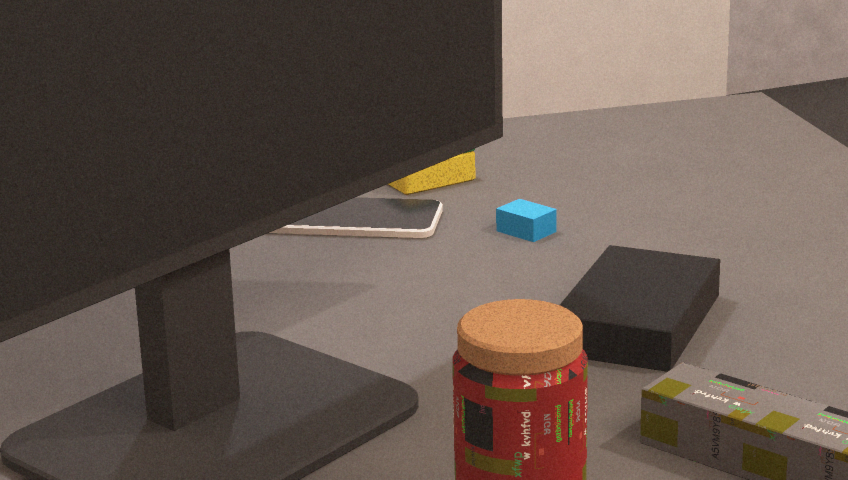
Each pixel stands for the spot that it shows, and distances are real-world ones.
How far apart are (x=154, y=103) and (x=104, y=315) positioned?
0.31 meters

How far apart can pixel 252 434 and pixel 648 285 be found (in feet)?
1.01

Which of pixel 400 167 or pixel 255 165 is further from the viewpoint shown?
pixel 400 167

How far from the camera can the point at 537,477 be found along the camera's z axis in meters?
0.85

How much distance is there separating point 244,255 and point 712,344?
37.9cm

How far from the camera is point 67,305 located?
94.3 cm

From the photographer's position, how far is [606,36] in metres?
2.59

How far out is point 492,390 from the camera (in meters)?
0.84

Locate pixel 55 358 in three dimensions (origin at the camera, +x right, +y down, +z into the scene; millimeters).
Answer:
(-249, 80, 1166)

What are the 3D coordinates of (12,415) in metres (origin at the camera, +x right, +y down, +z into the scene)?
(-0.260, 0.111, 1.089)

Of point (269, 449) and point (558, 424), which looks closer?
point (558, 424)

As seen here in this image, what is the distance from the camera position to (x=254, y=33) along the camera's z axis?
1.00 meters

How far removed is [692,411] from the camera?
100.1cm

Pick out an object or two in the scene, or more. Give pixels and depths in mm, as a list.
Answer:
- box (643,305): 1152 mm
- jar (520,393): 835 mm

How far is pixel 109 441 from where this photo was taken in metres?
1.03

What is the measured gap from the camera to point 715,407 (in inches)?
39.16

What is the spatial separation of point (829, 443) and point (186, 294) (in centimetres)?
38.1

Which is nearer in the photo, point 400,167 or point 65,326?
point 400,167
